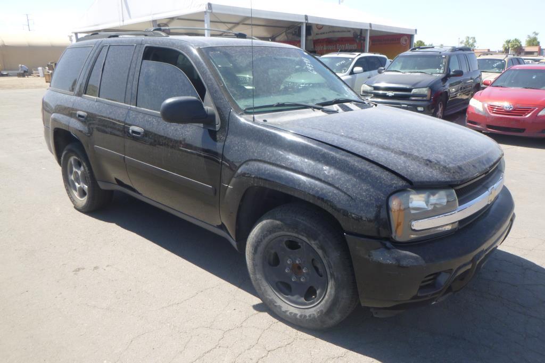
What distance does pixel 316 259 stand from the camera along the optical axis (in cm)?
256

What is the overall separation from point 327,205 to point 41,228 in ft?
11.2

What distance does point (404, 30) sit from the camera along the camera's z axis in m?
22.2

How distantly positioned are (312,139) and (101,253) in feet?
7.84

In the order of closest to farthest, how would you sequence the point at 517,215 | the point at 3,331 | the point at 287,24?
the point at 3,331 → the point at 517,215 → the point at 287,24

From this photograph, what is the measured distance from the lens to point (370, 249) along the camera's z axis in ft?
7.52

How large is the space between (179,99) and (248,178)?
0.72m

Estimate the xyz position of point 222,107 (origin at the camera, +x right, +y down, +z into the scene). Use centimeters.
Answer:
(-36, -53, 297)

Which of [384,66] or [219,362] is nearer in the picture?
[219,362]

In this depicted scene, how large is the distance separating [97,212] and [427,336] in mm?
3724

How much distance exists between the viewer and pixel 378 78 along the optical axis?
1062 centimetres

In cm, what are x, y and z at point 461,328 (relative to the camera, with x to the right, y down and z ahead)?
(125, 97, 276)

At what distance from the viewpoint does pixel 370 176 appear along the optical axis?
2.32 meters

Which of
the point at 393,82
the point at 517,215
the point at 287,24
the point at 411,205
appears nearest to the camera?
the point at 411,205

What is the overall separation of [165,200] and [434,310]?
227 cm

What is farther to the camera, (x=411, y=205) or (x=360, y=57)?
(x=360, y=57)

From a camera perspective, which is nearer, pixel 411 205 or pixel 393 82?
pixel 411 205

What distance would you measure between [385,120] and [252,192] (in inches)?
47.2

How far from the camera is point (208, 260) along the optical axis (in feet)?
12.2

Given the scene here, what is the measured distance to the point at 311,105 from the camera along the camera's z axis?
129 inches

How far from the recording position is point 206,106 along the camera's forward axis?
307cm

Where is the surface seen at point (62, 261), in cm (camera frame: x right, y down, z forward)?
(-186, 70, 369)

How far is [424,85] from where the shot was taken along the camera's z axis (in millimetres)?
9562
